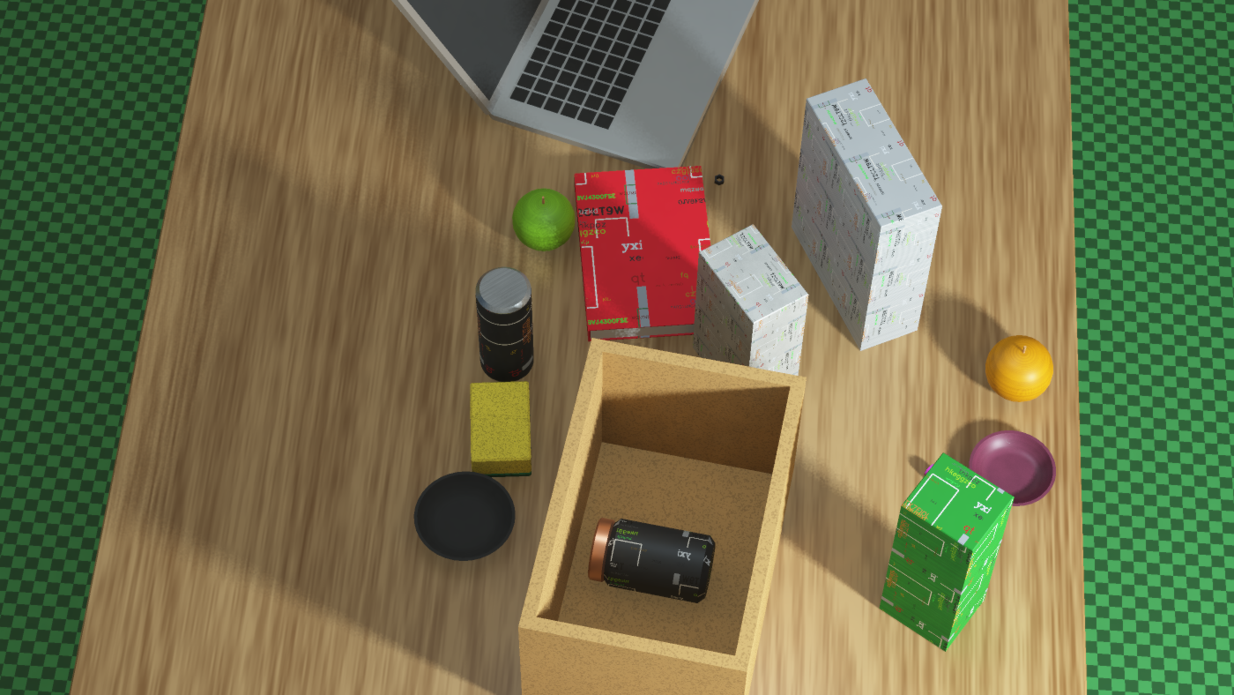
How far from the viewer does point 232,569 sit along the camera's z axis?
2.442 m

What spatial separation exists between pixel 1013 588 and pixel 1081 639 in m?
0.079

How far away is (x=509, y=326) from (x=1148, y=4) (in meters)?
1.734

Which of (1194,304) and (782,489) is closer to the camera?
(782,489)

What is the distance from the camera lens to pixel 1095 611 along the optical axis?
10.933 feet

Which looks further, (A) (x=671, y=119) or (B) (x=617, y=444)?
(A) (x=671, y=119)

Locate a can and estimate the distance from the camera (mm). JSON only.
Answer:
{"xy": [505, 324], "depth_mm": 2457}

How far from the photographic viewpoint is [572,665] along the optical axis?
226.9cm

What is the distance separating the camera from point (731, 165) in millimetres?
2694

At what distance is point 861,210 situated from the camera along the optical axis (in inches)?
95.53

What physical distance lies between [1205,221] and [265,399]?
1636mm

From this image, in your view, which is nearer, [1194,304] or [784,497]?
[784,497]

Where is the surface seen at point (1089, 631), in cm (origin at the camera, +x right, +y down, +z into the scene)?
(60.5, 36.3, 331.8)

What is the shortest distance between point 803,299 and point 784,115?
378 millimetres

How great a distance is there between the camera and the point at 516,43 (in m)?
2.747

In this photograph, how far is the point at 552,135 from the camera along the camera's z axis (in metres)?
2.703

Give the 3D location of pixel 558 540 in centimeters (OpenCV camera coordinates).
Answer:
(-5.2, 17.1, 229.6)

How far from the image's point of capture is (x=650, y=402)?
2.432 meters
